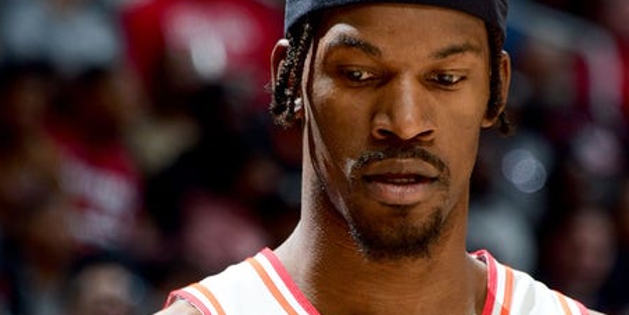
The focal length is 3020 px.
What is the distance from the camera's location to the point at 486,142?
55.6ft

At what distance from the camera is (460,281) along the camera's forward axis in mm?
6613

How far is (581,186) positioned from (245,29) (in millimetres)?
2342

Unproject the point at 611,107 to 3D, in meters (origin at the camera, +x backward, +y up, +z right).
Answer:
(-18.65, 0.31, 1.83)

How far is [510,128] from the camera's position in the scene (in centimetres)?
681

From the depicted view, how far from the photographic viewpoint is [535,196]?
16979 millimetres

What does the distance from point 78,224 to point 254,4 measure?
11.2 ft

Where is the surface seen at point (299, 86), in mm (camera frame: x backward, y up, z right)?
(-6496, 152, -33)

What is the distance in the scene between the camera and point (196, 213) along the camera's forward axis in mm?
15067

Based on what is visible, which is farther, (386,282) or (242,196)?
(242,196)

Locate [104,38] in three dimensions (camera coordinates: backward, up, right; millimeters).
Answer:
(-16457, 650, -1141)

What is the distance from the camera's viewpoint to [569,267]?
51.2 ft

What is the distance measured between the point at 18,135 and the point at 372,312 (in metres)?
8.72

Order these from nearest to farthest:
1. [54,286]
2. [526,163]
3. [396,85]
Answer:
[396,85]
[54,286]
[526,163]

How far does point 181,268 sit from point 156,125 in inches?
78.2

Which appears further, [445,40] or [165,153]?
[165,153]

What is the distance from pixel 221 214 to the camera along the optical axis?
15.2 meters

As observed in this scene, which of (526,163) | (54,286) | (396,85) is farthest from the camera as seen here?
(526,163)

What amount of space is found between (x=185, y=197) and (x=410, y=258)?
8.85 metres

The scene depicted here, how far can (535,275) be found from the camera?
51.9 feet

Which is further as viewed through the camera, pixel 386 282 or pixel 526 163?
pixel 526 163

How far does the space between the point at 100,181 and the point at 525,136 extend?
3.24m

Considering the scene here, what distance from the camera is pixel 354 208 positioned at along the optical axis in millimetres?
6172
